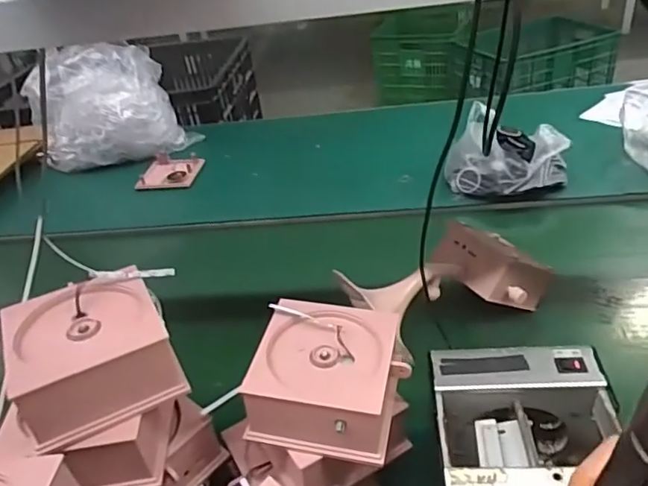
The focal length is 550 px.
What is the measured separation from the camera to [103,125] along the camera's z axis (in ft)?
3.51

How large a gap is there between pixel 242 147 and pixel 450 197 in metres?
0.43

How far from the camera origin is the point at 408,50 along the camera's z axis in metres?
2.62

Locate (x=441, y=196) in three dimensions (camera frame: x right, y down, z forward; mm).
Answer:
(186, -74, 877)

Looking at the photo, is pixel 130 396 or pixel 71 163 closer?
pixel 130 396

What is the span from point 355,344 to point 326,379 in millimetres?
38

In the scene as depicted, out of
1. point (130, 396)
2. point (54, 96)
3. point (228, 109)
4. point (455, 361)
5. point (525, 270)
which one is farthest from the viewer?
point (228, 109)

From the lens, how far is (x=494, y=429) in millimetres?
401

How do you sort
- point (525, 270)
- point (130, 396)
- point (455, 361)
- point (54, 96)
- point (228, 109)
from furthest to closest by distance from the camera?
point (228, 109), point (54, 96), point (525, 270), point (455, 361), point (130, 396)

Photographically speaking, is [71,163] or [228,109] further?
[228,109]

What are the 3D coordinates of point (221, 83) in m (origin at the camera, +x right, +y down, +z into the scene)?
(-0.234, -0.364, 1.261)

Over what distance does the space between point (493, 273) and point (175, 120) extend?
782 mm

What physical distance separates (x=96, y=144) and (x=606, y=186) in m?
0.93

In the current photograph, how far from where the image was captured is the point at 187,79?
5.257 ft

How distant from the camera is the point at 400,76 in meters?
2.63

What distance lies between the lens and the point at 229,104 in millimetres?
1280

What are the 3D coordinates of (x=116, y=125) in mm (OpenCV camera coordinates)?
(-404, -229, 1075)

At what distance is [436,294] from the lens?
63.3 cm

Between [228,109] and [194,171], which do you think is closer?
[194,171]

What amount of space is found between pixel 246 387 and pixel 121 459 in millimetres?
99

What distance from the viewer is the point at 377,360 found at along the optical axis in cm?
42.3

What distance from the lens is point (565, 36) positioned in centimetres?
243.2

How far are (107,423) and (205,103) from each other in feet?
3.15
